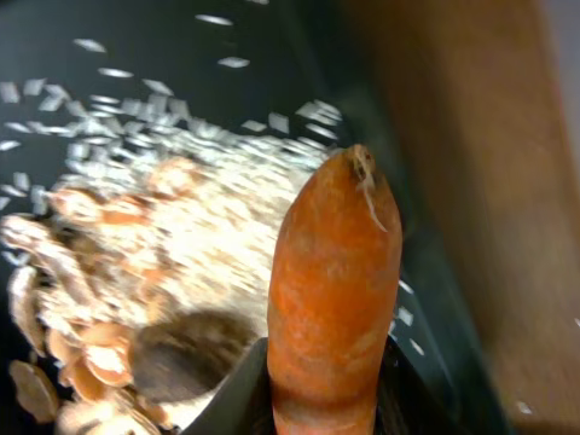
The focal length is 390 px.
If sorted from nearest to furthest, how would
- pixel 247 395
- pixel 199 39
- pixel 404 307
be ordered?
pixel 247 395 < pixel 199 39 < pixel 404 307

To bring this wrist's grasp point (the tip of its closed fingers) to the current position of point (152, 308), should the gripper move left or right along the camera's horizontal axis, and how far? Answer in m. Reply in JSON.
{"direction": "left", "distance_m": 0.058}

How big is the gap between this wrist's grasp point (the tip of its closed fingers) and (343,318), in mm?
33

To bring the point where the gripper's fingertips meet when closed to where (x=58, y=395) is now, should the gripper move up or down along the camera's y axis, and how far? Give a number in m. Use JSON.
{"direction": "down", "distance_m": 0.039}

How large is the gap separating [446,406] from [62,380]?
16.8cm

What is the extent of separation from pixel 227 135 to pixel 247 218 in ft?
0.099

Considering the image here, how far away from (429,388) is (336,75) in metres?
0.144

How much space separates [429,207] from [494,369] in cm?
9.0

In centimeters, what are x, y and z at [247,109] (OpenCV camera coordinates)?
(-1.5, -3.8, 14.2)

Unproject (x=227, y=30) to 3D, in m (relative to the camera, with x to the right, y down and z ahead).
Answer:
(-0.021, -0.064, 0.136)

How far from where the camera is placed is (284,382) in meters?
0.074

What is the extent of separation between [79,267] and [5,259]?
1.19 inches

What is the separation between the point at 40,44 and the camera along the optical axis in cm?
13.8

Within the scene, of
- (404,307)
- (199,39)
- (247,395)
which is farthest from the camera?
(404,307)

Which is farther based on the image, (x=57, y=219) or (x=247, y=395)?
(x=57, y=219)

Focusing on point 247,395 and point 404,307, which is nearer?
point 247,395

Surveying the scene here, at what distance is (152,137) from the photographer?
5.66 inches

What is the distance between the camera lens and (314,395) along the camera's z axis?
0.071 meters

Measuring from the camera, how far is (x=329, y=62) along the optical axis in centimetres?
14.1

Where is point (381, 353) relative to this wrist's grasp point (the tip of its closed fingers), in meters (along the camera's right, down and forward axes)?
(0.009, -0.008, -0.022)

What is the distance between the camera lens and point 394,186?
0.154 meters

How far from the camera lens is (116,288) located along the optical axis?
0.149 m

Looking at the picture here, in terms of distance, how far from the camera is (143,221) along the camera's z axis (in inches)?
5.80

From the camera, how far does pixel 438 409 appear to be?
0.194 feet

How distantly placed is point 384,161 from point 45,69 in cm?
12.3

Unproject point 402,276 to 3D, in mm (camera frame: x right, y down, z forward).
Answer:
(48, 25, 161)

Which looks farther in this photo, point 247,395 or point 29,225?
point 29,225
